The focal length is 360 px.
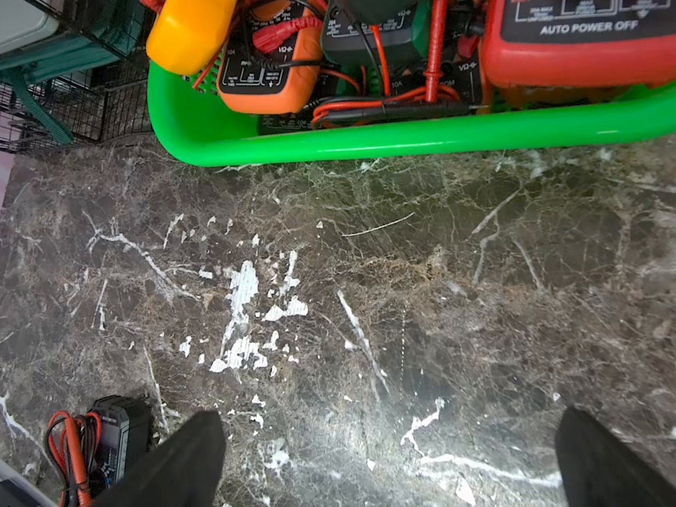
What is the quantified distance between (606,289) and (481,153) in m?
0.12

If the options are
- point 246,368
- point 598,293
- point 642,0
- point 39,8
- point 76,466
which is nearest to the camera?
point 642,0

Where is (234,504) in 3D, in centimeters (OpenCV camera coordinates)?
(-8.7, 20.5, 34.3)

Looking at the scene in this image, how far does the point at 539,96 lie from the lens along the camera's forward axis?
0.564 feet

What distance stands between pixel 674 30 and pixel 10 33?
0.37 metres

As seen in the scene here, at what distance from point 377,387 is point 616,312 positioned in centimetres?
17.5

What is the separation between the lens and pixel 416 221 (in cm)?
27.6

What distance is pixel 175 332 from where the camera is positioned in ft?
1.30

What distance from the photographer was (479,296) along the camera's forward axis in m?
0.25

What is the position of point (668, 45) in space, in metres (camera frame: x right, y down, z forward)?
(0.130, -0.077, 0.118)

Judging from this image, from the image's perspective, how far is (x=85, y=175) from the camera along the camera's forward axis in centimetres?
49.8

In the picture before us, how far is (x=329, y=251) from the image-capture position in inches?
12.34

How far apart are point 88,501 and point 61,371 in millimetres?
166

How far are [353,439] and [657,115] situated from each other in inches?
10.91

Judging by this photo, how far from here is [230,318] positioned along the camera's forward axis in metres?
0.36

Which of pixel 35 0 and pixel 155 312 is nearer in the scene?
pixel 35 0

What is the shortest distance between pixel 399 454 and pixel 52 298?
1.558 feet

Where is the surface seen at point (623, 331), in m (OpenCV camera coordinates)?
(0.181, 0.046, 0.203)

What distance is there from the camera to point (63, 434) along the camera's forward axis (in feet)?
1.29

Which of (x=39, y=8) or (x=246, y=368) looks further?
(x=246, y=368)

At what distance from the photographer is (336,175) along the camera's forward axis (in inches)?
12.41

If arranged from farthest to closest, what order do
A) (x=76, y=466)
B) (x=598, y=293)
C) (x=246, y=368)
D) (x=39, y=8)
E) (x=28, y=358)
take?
(x=28, y=358) > (x=76, y=466) > (x=246, y=368) > (x=39, y=8) > (x=598, y=293)

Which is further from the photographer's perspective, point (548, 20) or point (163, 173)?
point (163, 173)
